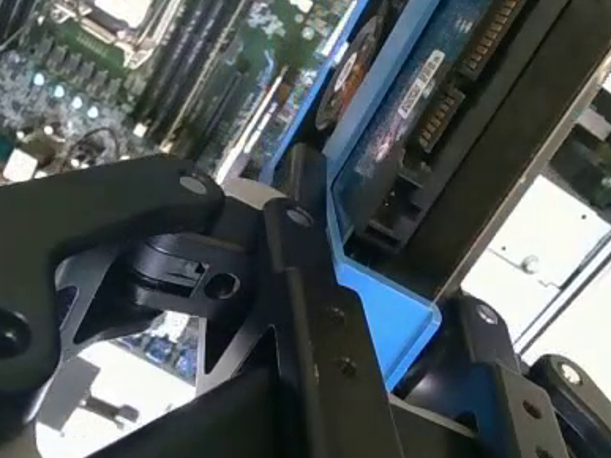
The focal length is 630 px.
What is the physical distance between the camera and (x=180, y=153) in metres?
0.456

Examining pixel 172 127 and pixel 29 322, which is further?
pixel 172 127

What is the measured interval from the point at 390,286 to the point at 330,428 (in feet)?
0.166

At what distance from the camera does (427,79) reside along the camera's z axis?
129 mm

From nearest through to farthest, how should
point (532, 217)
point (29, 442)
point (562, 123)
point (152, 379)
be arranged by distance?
point (29, 442), point (562, 123), point (532, 217), point (152, 379)

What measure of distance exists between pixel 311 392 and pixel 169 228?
0.039 m

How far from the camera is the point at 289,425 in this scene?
0.075m

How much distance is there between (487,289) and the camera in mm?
326

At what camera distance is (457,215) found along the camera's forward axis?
4.83 inches

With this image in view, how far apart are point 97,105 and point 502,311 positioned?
0.308m

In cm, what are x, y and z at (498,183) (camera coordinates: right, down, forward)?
(3.8, -0.9, 12.0)

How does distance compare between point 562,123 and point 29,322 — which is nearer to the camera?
point 29,322

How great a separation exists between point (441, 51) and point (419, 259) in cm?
4.4

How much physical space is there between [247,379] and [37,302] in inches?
1.10

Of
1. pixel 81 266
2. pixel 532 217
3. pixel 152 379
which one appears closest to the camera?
pixel 81 266

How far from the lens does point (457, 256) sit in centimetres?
12.5

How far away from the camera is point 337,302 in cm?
9.3

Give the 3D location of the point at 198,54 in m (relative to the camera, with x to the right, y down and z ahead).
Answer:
(-0.072, -0.118, 0.427)

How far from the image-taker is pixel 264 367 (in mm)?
88

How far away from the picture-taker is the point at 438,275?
126mm

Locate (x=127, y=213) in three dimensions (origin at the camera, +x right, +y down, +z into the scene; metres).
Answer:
(-0.026, -0.002, 0.094)

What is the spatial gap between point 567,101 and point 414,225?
0.122 ft

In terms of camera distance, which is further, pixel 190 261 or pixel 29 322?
pixel 190 261
